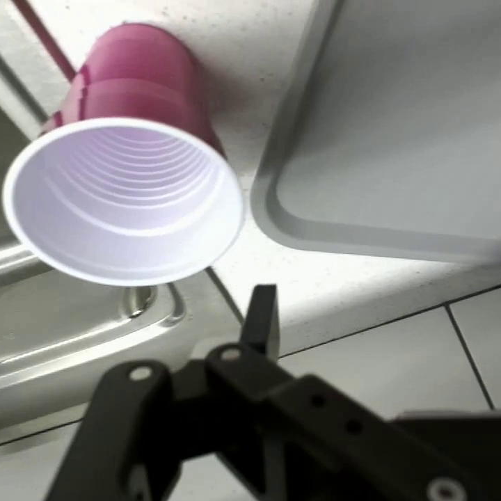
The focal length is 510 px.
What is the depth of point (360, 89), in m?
0.323
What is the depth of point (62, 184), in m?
0.224
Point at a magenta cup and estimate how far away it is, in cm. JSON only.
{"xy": [124, 202], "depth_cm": 25.2}
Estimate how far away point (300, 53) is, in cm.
29.3
